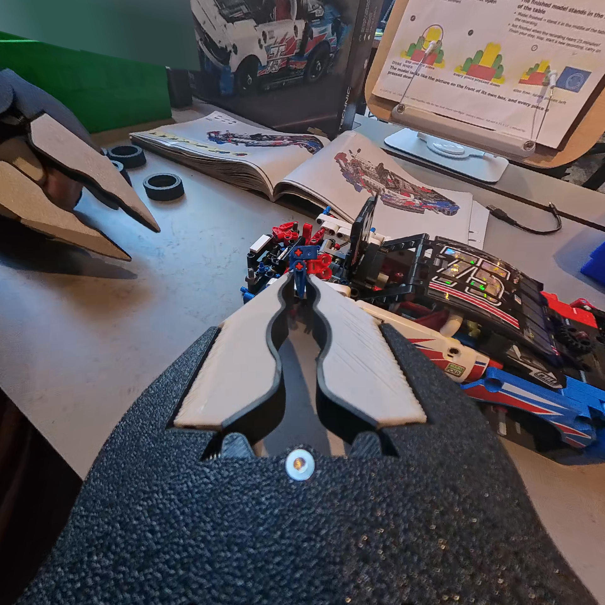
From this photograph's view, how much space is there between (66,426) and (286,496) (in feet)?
0.577

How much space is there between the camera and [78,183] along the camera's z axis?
237 millimetres

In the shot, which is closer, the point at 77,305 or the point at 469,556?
the point at 469,556

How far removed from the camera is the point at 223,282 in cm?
23.5

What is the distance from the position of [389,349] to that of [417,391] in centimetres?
1.7

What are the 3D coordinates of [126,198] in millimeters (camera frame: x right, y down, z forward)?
(-139, -82, 201)

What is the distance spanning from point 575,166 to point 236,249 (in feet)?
10.547

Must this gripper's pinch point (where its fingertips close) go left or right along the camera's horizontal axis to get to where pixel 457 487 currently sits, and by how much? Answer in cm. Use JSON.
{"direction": "right", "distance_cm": 3.2}

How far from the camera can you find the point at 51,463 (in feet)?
0.671

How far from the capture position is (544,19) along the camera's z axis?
0.336m

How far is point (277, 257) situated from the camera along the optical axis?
0.240 meters

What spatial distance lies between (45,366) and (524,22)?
0.655 metres

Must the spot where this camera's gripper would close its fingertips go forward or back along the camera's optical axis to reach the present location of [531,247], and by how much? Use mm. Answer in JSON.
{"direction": "forward", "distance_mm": 181}

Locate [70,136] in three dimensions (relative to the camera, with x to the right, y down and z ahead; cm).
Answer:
(-17.2, -12.3, 18.8)

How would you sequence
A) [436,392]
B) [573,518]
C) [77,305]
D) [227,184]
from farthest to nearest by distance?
[227,184] > [77,305] > [573,518] > [436,392]

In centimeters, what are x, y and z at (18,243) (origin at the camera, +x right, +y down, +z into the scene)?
(-26.3, -5.5, 23.5)

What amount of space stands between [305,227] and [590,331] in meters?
0.225

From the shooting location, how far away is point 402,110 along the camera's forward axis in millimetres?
406

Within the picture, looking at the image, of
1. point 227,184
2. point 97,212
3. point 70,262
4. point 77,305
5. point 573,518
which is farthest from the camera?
point 227,184

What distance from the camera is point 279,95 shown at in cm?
44.4

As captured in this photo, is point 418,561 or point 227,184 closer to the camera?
point 418,561

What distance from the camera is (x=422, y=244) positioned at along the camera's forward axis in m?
0.192

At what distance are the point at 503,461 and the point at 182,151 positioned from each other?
0.434 metres

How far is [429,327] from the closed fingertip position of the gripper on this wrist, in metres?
0.096

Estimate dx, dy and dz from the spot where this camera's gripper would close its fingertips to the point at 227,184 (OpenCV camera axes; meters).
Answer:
(-0.102, -0.147, 0.193)

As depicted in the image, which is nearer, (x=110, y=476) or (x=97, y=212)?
(x=110, y=476)

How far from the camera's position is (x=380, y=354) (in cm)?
8.4
